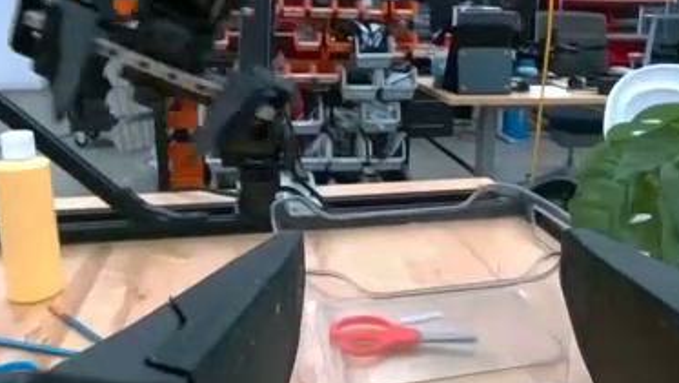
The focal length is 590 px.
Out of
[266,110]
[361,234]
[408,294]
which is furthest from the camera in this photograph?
[361,234]

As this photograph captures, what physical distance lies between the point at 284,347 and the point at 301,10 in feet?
7.508

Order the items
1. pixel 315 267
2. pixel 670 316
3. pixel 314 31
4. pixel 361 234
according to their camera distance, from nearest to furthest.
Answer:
pixel 670 316
pixel 315 267
pixel 361 234
pixel 314 31

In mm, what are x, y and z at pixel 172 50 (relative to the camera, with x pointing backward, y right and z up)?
(-401, -113, 96)

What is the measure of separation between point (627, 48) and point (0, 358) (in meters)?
4.618

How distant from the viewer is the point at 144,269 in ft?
2.174

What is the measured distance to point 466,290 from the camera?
59.9 cm

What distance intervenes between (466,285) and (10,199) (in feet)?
1.463

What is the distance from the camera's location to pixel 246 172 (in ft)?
2.472

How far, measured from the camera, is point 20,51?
39.3cm

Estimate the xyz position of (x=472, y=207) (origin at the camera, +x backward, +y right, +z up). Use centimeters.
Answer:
(-79.3, 18.1, -2.0)

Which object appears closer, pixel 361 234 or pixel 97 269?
pixel 97 269

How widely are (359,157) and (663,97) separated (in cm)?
118.3

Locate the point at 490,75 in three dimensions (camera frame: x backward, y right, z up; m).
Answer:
(-2.387, 0.631, 0.481)

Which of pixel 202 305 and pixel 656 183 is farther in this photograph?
pixel 656 183

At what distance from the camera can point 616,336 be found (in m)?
0.085

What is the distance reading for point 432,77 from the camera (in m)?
2.629

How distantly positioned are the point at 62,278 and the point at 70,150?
161 millimetres

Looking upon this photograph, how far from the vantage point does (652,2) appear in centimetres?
445.0

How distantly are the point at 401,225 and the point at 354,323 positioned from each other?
0.257 metres

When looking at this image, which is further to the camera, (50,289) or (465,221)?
(465,221)

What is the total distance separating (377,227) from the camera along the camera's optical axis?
0.770 metres

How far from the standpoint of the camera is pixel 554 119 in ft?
10.165
